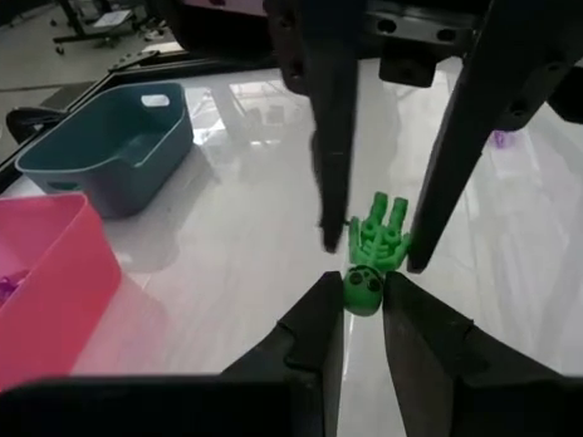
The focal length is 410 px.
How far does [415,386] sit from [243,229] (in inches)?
10.07

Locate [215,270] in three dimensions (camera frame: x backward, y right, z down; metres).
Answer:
(-0.297, -0.054, 0.037)

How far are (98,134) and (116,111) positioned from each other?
0.035m

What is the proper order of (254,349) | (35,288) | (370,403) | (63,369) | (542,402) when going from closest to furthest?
(542,402)
(254,349)
(370,403)
(35,288)
(63,369)

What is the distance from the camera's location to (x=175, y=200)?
0.374 metres

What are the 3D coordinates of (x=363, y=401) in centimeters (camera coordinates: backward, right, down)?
(-20.4, 3.7, 9.3)

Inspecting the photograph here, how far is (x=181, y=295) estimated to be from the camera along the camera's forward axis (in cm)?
28.6

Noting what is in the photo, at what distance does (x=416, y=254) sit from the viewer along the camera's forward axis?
0.106m

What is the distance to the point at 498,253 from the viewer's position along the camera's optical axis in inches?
9.94

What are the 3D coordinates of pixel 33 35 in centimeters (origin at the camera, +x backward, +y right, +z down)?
(-467.4, -280.9, -200.0)

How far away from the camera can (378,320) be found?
23.6 centimetres

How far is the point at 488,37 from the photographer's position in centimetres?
10.2

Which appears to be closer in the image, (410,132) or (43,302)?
(43,302)

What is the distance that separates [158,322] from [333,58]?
8.62 inches

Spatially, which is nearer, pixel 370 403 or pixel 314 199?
pixel 370 403

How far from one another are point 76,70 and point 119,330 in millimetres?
3859

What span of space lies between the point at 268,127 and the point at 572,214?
11.62 inches

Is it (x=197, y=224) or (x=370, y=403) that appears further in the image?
(x=197, y=224)

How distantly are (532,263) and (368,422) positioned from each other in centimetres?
14.1

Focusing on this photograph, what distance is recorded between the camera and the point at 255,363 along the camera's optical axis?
0.201 feet

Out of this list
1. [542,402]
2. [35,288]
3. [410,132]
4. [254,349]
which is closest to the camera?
[542,402]

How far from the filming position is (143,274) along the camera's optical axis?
311mm

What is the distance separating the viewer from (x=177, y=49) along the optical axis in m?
0.675
